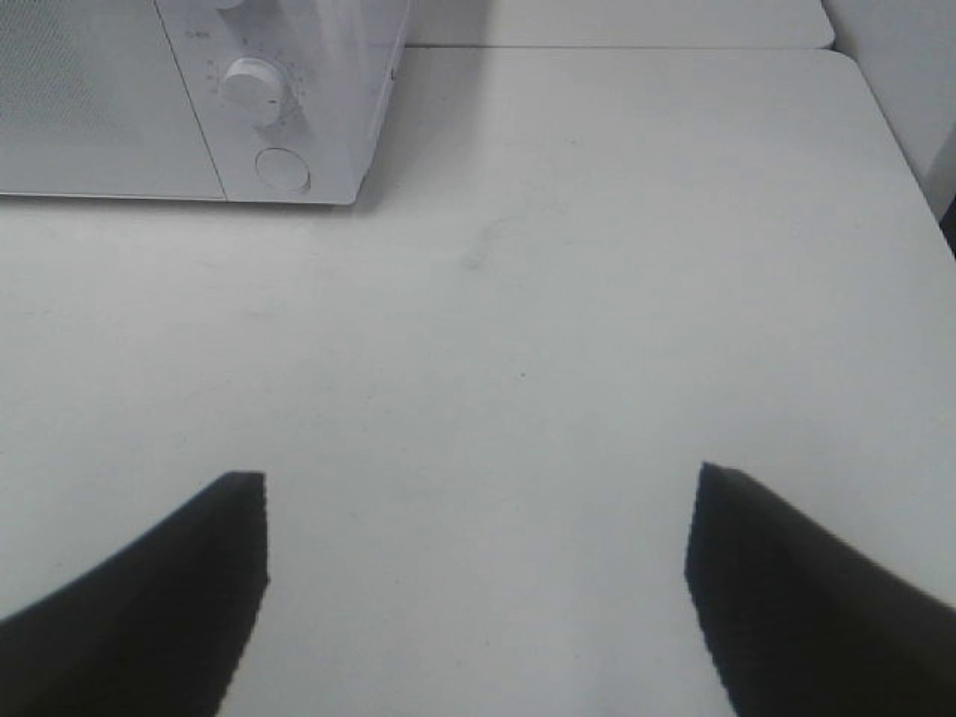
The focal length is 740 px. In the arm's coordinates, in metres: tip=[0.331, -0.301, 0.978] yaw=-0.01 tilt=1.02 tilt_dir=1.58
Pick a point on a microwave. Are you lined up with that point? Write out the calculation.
Microwave: pixel (217, 100)
Where the gripper would land if lowered straight down: below the picture
Gap right in the picture ≈ -0.161 m
Gap up in the picture ≈ 0.353 m
Picture right, in the arm's axes = (cos(yaw), sin(yaw)) = (cos(-0.01), sin(-0.01)) = (1.000, -0.010)
Picture up, in the arm's axes = (-sin(yaw), cos(yaw)) = (0.010, 1.000)
Move = gap right × picture right + gap up × picture up = -0.161 × (1.000, -0.010) + 0.353 × (0.010, 1.000) = (-0.157, 0.355) m
Goal = tip + move = (0.331, -0.301) + (-0.157, 0.355) = (0.174, 0.054) m
Distance to move = √((-0.157)² + 0.355²) = 0.388 m
Lined up (within 0.02 m)? 0.388 ≥ 0.02, so no
